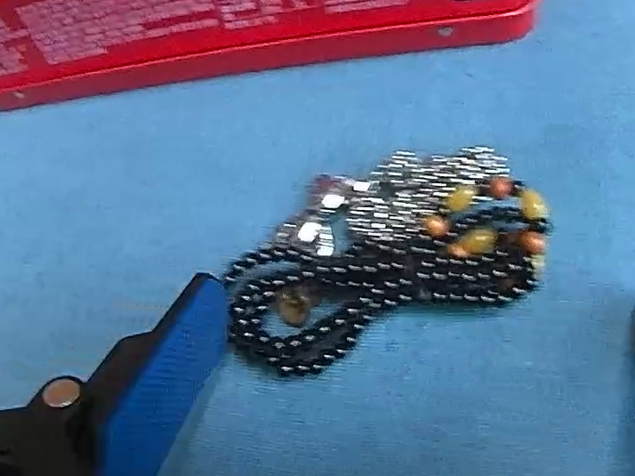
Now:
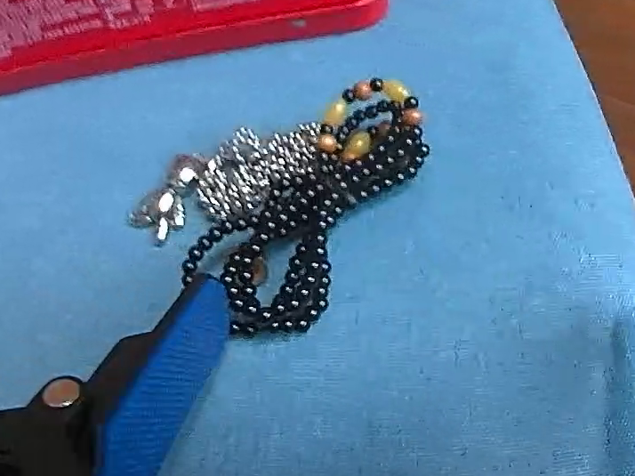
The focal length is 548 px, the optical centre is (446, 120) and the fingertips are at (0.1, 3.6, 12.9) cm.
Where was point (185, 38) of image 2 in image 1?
[314, 43]
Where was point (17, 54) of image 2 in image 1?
[112, 53]
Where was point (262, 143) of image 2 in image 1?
[425, 167]
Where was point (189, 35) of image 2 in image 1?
[320, 39]
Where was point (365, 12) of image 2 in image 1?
[514, 22]
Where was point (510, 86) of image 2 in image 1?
out of view
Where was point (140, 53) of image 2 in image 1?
[261, 57]
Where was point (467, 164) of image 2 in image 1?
out of view
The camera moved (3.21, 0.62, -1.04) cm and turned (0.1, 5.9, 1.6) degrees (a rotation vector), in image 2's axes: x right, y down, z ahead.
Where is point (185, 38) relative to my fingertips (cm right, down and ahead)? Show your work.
Same point in image 1: (314, 43)
Lens distortion: too large to triangulate
Depth by eye ≈ 17.8 cm
Right of the camera ≈ -9.3 cm
Down from the camera ≈ -2.9 cm
From the fingertips = (right, down, depth) - fingertips = (-9.3, -2.9, 17.8) - (0.1, 3.6, 12.9) = (-9.4, -6.5, 4.9) cm
Would closing now pinch that exact spot? no
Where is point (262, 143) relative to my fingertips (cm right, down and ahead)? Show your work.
Same point in image 1: (425, 167)
Lens distortion: small
Without the rotation = (425, 167) rotated by (-0.1, -5.9, -1.6) degrees = (369, 170)
Disparity in x = 369 - 262 = 107 px
Pixels from centre = 369 - 446 = -77 px
Depth = (focal length · move right - pixels from centre · move ahead) / disparity = (548 · 3.21 - (-77) · (-1.04)) / 107 = (1759.08 - 80.08) / 107 = 1679 / 107 = 15.7 cm
Right of the camera ≈ -5.5 cm
Down from the camera ≈ 0.7 cm
From the fingertips = (right, down, depth) - fingertips = (-5.5, 0.7, 15.7) - (0.1, 3.6, 12.9) = (-5.6, -2.9, 2.8) cm
Would closing now pinch that exact spot? no
